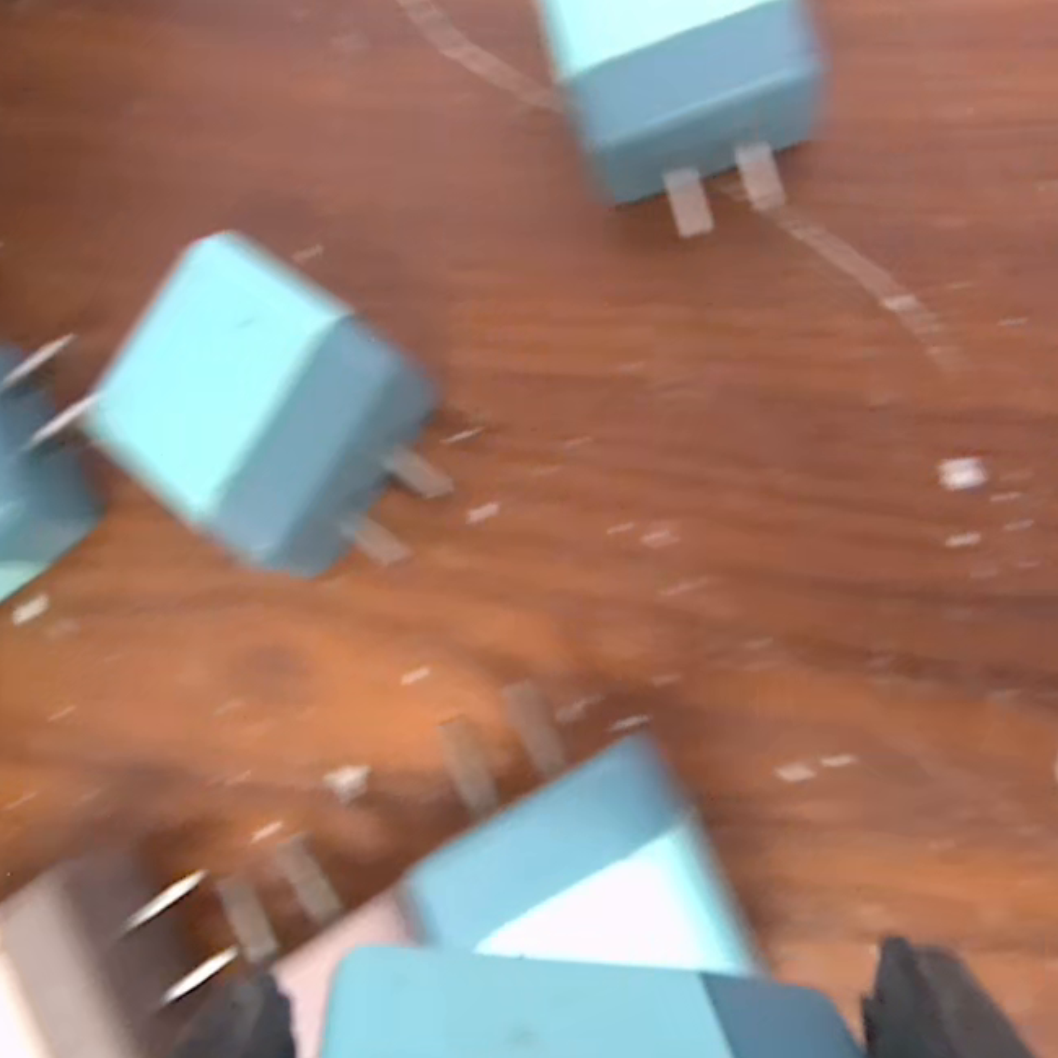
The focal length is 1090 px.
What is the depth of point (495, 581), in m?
0.210
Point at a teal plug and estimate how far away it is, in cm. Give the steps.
Pixel: (254, 404)
Endpoints: (139, 322), (377, 495)
Apparent size = √((377 − 139)² + (495 − 322)²) = 294 px
Actual size ≈ 5.2 cm
Distance = focal length × actual size / apparent size = 1090 × 5.2 / 294 = 19.3 cm
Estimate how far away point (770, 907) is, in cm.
18.8
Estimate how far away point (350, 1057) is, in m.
0.074
